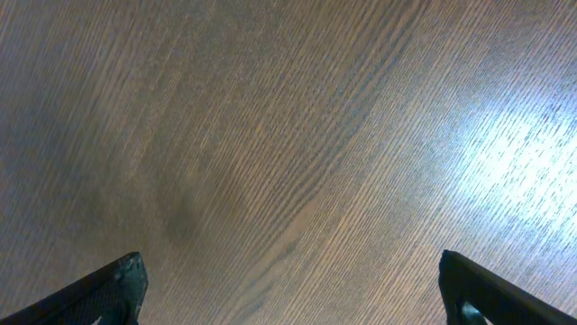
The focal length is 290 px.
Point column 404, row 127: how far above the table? 0.000 metres
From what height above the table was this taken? 0.207 metres
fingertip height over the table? 0.116 metres
